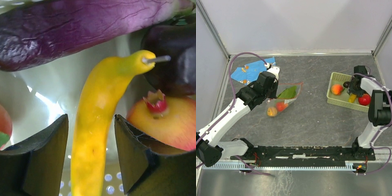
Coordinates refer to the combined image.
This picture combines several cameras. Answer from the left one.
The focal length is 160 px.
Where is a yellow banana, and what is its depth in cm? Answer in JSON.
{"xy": [99, 106], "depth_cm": 13.5}
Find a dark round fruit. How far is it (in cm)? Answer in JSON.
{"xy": [187, 53], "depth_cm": 10.0}
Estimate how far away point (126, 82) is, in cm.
12.5
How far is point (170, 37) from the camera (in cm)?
10.4
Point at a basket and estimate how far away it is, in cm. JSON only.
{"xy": [44, 85], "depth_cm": 16.3}
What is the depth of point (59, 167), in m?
0.106
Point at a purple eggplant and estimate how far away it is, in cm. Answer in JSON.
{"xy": [73, 28], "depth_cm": 10.4}
